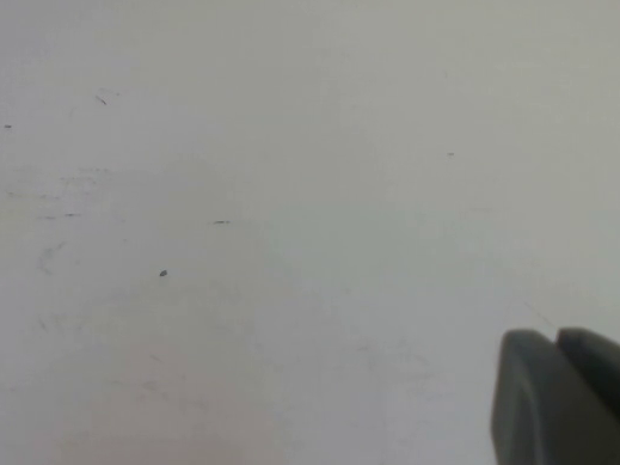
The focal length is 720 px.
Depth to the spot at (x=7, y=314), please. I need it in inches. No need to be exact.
13 inches
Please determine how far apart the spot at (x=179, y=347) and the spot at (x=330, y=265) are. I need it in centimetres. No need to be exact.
8 centimetres
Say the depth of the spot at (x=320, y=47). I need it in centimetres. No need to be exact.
51 centimetres
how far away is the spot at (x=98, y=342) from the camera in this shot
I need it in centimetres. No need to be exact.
31 centimetres
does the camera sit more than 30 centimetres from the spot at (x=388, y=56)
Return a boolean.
True
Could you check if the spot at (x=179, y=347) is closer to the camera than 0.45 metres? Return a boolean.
True
